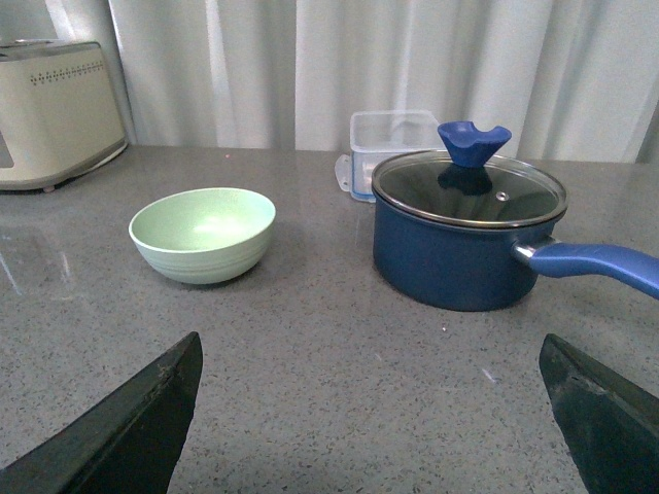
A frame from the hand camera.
The gap from the gripper tips to the green bowl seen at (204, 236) is around 37.2 cm.
